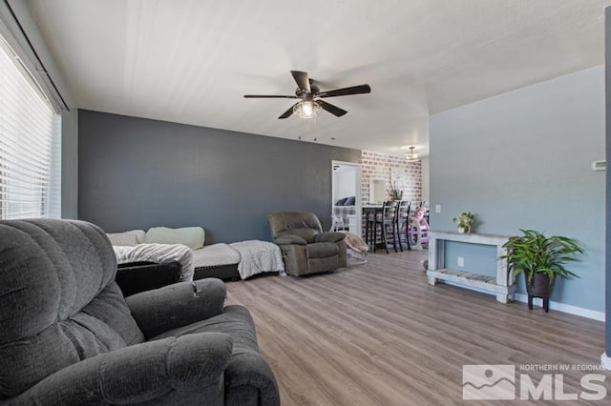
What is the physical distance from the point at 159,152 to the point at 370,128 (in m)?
3.52

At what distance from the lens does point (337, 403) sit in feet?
5.02

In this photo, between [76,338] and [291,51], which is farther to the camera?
[291,51]

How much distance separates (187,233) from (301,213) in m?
1.97

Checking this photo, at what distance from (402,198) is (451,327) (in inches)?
220

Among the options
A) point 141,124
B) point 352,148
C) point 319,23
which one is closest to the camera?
point 319,23

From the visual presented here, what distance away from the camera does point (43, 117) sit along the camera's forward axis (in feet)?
8.21

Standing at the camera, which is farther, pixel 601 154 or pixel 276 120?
pixel 276 120

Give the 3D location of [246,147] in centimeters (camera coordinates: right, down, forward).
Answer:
(-109, -104, 511)

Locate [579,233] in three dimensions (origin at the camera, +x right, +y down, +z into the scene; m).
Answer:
(2.76, 0.30, 2.77)

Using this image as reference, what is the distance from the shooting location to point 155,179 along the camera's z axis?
429 cm

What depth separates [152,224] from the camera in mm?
4258

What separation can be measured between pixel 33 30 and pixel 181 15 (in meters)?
1.06

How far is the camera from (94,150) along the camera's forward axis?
3.85 meters

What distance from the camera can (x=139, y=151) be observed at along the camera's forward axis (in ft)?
13.7

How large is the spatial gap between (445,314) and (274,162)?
12.7 feet

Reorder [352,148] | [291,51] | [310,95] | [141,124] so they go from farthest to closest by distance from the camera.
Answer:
1. [352,148]
2. [141,124]
3. [310,95]
4. [291,51]

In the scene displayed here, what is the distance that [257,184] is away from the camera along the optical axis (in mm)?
5227

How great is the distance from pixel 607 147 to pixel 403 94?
1.97 meters

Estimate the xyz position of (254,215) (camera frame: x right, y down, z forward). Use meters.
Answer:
(-0.97, 0.24, 5.20)

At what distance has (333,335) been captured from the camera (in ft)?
7.58

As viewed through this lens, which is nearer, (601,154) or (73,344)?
(73,344)

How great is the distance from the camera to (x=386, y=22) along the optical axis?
6.57 feet
